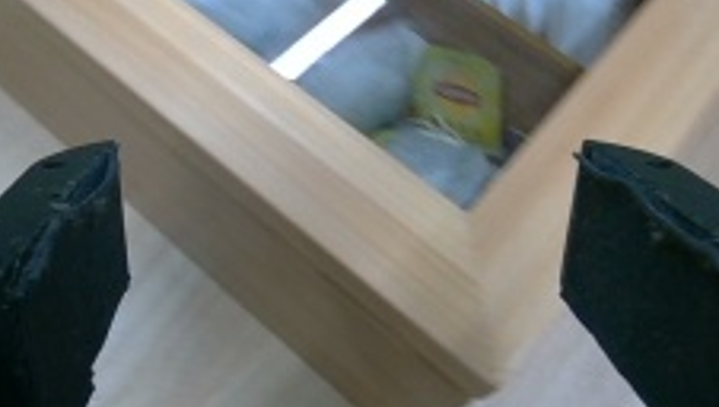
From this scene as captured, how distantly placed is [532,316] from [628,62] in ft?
0.214

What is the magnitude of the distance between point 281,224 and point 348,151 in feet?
0.066

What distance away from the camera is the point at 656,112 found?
0.156 m

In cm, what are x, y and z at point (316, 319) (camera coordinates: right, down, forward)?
(-1.1, 2.8, 16.8)

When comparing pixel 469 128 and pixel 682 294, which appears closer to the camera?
pixel 682 294

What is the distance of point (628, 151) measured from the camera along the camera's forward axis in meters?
0.102

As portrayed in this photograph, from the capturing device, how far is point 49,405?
74 mm

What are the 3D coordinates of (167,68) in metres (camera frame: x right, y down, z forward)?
(-0.041, -0.029, 0.144)

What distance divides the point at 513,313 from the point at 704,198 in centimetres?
5.2

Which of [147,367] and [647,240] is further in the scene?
[147,367]

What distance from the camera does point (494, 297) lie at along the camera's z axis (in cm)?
13.3

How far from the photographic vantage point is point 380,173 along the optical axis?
140 mm

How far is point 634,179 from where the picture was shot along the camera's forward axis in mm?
93

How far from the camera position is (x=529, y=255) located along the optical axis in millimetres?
137

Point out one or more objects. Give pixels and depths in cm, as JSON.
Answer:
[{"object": "box", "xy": [262, 189], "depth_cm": 13.6}]

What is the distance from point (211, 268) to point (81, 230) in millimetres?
120

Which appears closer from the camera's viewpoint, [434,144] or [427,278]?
[427,278]

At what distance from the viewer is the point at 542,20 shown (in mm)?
185
